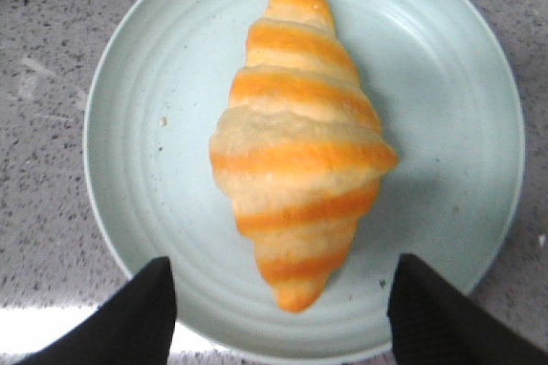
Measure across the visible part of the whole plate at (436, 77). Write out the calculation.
Real size ≈ 20.1 cm
Edges: (84, 155), (523, 155)
Apparent size = 523 - 84 = 439 px
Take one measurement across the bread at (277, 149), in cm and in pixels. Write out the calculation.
Real size ≈ 7.7 cm
Edges: (214, 178), (372, 107)
Apparent size = √((372 - 214)² + (178 - 107)²) = 173 px
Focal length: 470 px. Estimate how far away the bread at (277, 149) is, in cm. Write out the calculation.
Distance = focal length · real size / apparent size = 470 · 7.7 / 173 = 20.9 cm
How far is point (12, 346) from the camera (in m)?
0.228
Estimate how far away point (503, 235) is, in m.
0.212
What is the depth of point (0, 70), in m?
0.248
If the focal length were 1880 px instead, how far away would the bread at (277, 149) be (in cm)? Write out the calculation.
Distance = focal length · real size / apparent size = 1880 · 7.7 / 173 = 83.7 cm
